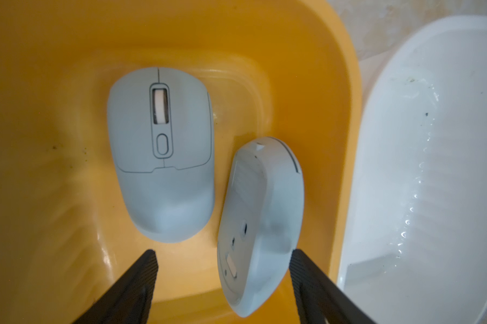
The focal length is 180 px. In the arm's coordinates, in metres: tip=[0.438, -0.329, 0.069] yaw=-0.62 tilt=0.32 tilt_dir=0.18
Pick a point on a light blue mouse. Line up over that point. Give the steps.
Light blue mouse: at (260, 224)
Spot straight below the gripper: (210, 208)
Error right in the picture ≈ 0.019 m
Error up in the picture ≈ 0.017 m (measured in the arm's xy plane; from this camera angle, the point appears below the landing spot)
Picture right, in the arm's axes = (cos(yaw), sin(yaw)) = (cos(-0.62), sin(-0.62)) = (0.814, -0.581)
Picture up, in the arm's axes = (-sin(yaw), cos(yaw)) = (0.581, 0.814)
Move = error right × picture right + error up × picture up = 0.019 × (0.814, -0.581) + 0.017 × (0.581, 0.814) = (0.025, 0.003) m
Goal = tip + move = (0.438, -0.329) + (0.025, 0.003) = (0.463, -0.326) m
Length of the move = √(0.025² + 0.003²) = 0.025 m
Lined up to begin with (within 0.02 m)? 0.025 ≥ 0.02, so no
